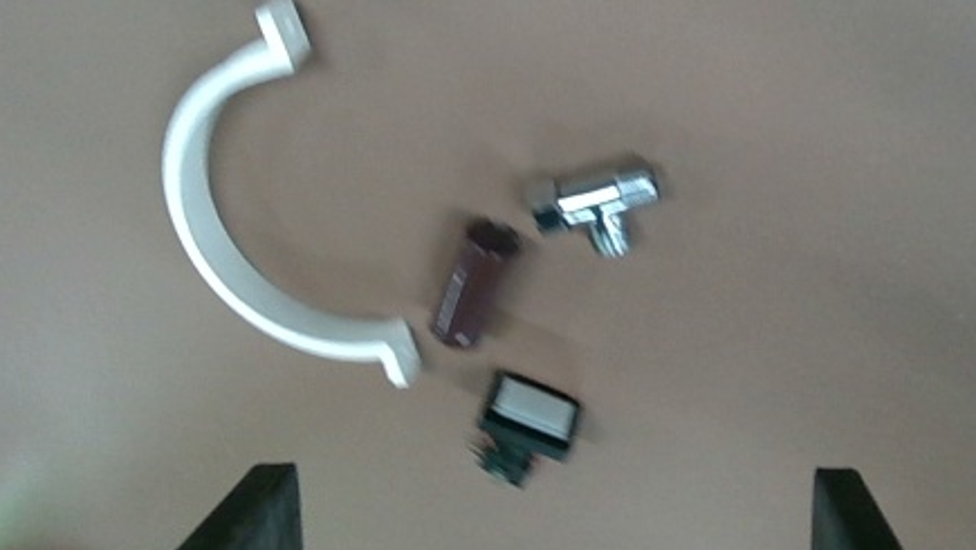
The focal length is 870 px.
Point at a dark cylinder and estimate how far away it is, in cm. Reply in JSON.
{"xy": [485, 250], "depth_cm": 40.8}
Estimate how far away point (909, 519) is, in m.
0.483
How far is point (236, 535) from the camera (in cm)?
12.4
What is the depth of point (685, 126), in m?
0.401
